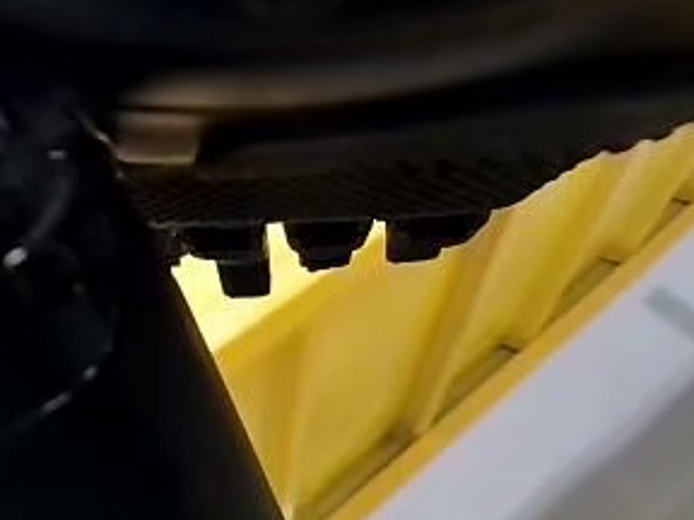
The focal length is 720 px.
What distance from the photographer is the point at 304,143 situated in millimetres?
65

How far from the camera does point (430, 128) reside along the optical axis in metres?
0.065

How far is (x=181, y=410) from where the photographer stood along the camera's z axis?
61 millimetres

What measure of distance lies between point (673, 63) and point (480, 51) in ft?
0.053

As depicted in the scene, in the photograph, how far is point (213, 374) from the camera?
0.218ft

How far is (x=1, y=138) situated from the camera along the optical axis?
0.055 metres

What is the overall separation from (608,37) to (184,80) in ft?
0.104

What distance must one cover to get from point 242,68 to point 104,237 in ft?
0.054

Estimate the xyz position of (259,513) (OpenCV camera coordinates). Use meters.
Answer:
(-0.009, 0.025, 0.068)

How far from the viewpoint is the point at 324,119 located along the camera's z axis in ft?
0.208

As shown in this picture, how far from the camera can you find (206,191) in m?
0.071

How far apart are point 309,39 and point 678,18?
0.090ft

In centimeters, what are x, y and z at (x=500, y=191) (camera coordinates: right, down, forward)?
(1.5, -0.6, 7.7)

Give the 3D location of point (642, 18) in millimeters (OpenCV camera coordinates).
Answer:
(21, -17, 60)

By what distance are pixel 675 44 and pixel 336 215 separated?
0.105 feet

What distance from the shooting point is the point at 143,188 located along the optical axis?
6.9 centimetres

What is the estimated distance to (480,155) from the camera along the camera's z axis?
0.070 m
